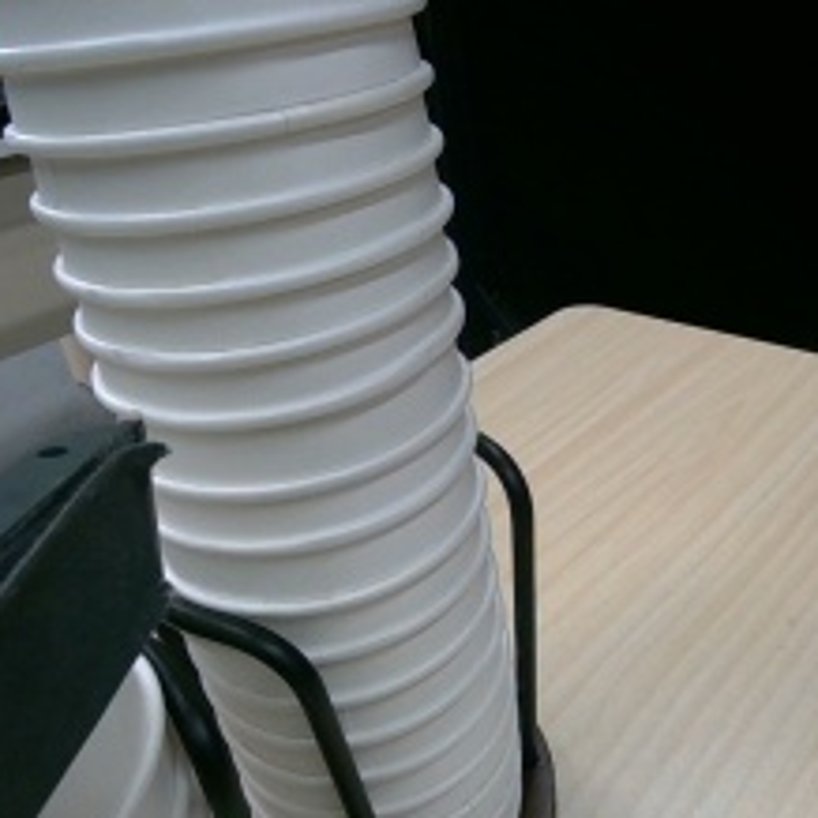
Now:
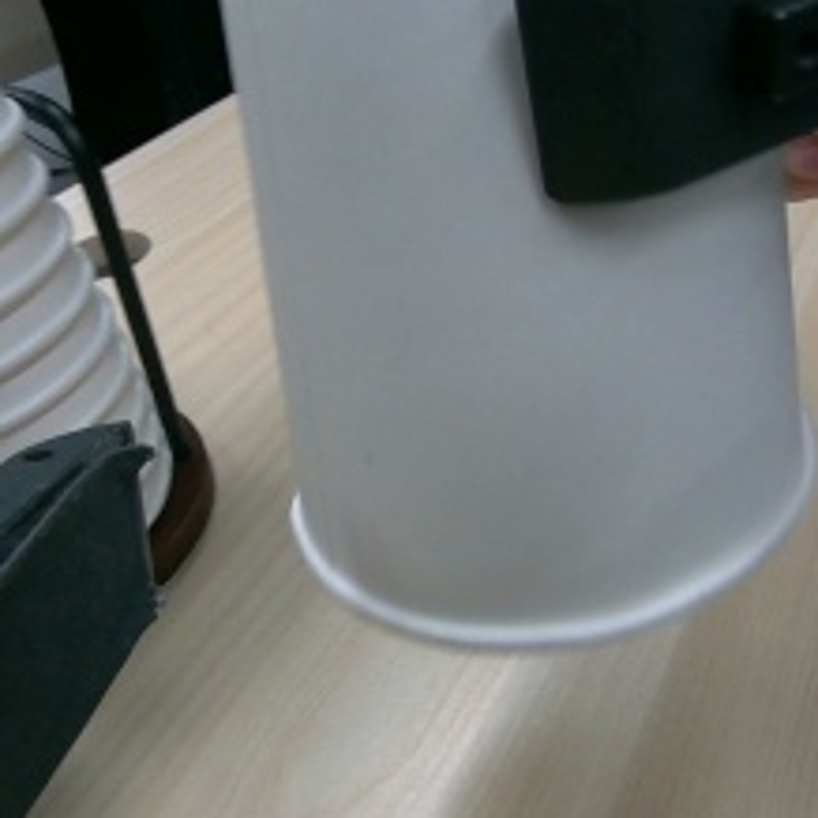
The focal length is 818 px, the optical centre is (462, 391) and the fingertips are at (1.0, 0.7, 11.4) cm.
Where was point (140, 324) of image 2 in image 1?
[526, 629]
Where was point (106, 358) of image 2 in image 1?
[499, 697]
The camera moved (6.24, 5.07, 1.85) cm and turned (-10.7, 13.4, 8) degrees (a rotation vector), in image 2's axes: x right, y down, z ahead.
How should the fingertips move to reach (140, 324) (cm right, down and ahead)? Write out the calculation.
Same point in image 1: (526, 629)
Lens distortion: small
With the camera's turn undone = (526, 629) rotated by (10.7, -13.4, -8) degrees = (356, 473)
Parallax in x = 356 - 140 = 216 px
Pixels from centre = 356 - 462 = -106 px
Depth = (focal length * move right - pixels from centre * move ahead) / parallax = (818 * 6.24 - (-106) * 1.85) / 216 = (5104.32 - (-196.1)) / 216 = 5300.42 / 216 = 24.5 cm
Right of the camera = (x - centre x) * depth / focal length = (140 - 462) * 24.5 / 818 = -9.6 cm
Down from the camera = (y - centre y) * depth / focal length = (324 - 391) * 24.5 / 818 = -2.0 cm
From the fingertips = (right, down, depth) - fingertips = (-9.6, -2.0, 24.5) - (1.0, 0.7, 11.4) = (-10.6, -2.7, 13.1) cm
Between the fingers? no
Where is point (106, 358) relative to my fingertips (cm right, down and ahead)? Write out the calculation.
Same point in image 1: (499, 697)
Lens distortion: small
With the camera's turn undone = (499, 697) rotated by (10.7, -13.4, -8) degrees = (339, 540)
Parallax in x = 339 - 106 = 233 px
Pixels from centre = 339 - 462 = -123 px
Depth = (focal length * move right - pixels from centre * move ahead) / parallax = (818 * 6.24 - (-123) * 1.85) / 233 = (5104.32 - (-227.55)) / 233 = 5331.87 / 233 = 22.9 cm
Right of the camera = (x - centre x) * depth / focal length = (106 - 462) * 22.9 / 818 = -10.0 cm
Down from the camera = (y - centre y) * depth / focal length = (358 - 391) * 22.9 / 818 = -0.9 cm
From the fingertips = (right, down, depth) - fingertips = (-10.0, -0.9, 22.9) - (1.0, 0.7, 11.4) = (-11.0, -1.6, 11.5) cm
Between the fingers? no
